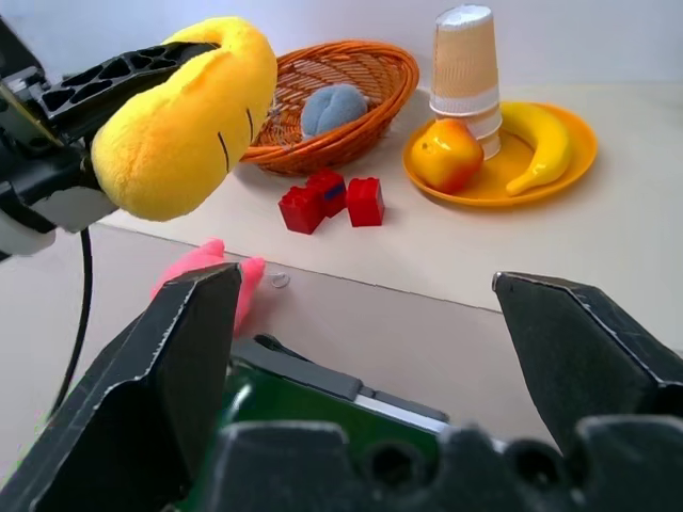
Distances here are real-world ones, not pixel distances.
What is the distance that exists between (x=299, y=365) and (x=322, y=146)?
0.871ft

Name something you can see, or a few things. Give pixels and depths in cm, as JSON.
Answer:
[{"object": "banana", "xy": [542, 144], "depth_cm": 40.1}, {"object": "yellow plate", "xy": [502, 176], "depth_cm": 42.3}, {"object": "upturned paper cup", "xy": [465, 59], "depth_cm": 38.7}]

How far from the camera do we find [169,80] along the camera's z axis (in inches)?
5.68

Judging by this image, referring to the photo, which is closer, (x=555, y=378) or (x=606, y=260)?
(x=555, y=378)

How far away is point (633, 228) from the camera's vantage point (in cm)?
34.6

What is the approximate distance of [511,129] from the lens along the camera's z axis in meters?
0.45

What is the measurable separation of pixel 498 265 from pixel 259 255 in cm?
22.7

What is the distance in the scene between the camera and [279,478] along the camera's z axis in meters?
0.04

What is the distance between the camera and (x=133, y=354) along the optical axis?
6.0cm

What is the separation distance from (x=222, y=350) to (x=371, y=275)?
29.5 cm

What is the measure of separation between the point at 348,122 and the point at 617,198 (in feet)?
0.92

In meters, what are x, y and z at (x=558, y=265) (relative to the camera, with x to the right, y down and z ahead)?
(0.179, 0.008, 0.337)

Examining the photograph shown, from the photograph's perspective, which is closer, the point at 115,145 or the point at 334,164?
the point at 115,145

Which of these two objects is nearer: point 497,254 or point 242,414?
point 242,414

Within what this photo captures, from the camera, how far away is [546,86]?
538 mm

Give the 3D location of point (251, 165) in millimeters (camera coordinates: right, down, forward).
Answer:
(-113, -118, 561)

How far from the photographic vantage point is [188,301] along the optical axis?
0.07 meters

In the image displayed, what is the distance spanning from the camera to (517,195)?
1.289 feet
